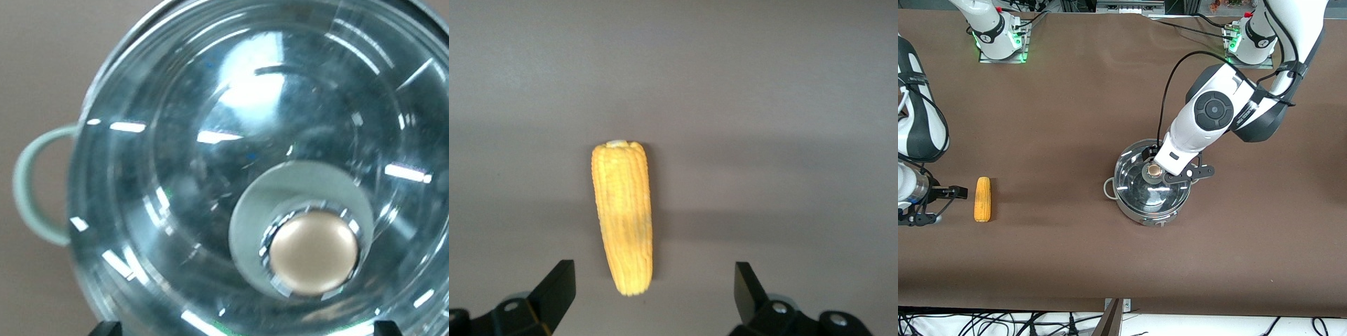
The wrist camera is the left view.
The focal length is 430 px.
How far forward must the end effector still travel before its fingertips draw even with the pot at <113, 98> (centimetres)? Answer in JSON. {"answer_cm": 7}
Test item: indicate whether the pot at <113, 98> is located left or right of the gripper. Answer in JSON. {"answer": "left"}
